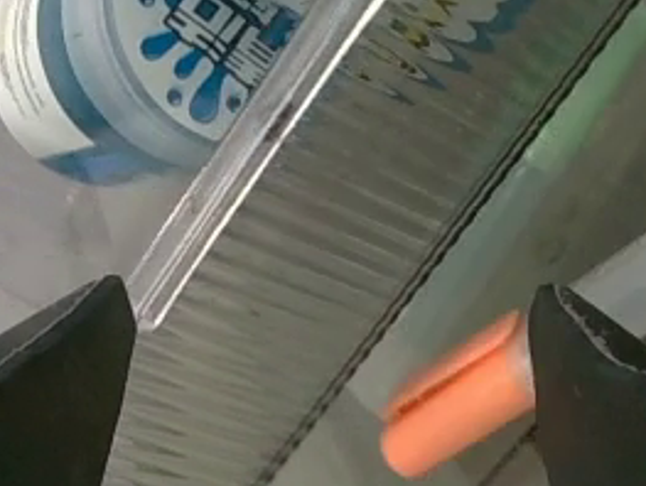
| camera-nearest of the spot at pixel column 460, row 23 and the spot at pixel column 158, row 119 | spot at pixel column 460, row 23 |
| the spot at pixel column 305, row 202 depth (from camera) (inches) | 6.3 |
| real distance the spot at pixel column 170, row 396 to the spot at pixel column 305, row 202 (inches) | 1.7 |
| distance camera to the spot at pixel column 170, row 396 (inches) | 6.9 |
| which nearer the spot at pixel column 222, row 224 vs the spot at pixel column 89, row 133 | spot at pixel column 222, row 224 |
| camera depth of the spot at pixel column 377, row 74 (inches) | 6.1 |
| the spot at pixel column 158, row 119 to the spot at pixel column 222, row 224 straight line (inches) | 2.1 |
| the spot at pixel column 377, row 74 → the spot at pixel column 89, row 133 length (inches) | 3.5 |
